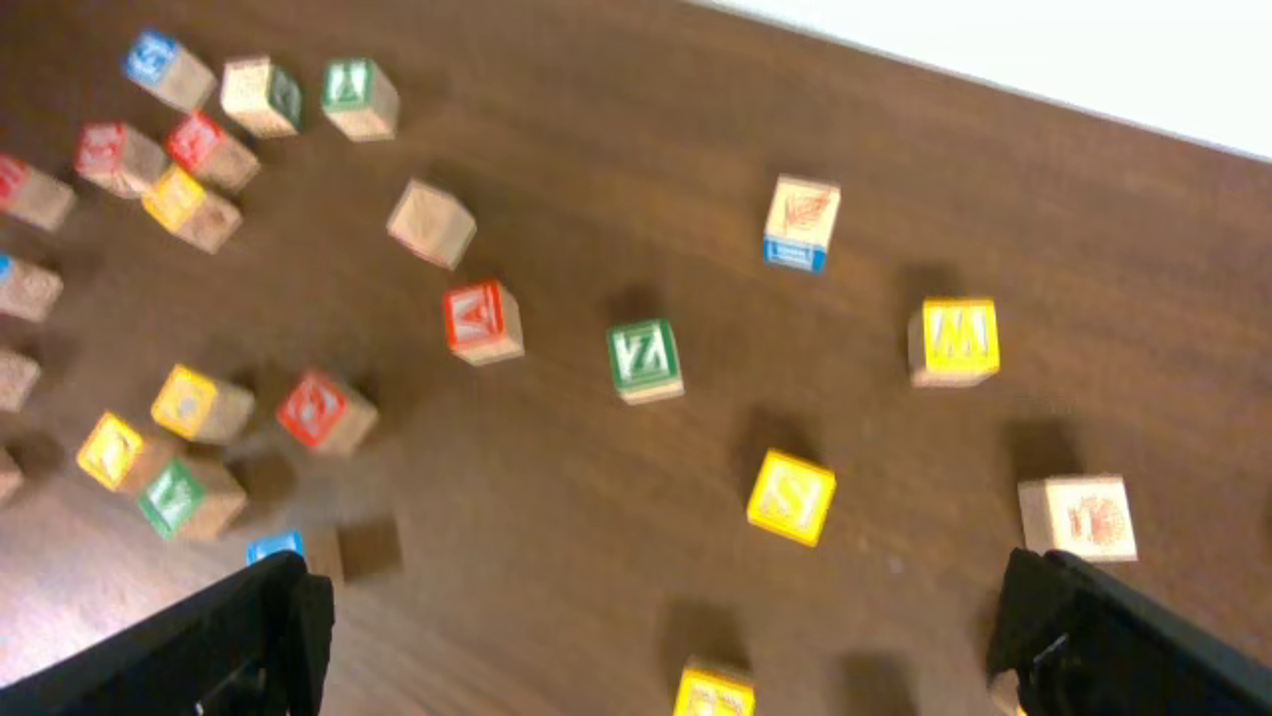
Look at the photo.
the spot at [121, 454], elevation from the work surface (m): 0.031
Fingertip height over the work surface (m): 0.226
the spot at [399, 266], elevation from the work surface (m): 0.000
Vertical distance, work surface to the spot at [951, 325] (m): 0.032
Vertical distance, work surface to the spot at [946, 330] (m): 0.032
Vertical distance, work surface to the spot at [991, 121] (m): 0.000
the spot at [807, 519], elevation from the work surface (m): 0.030
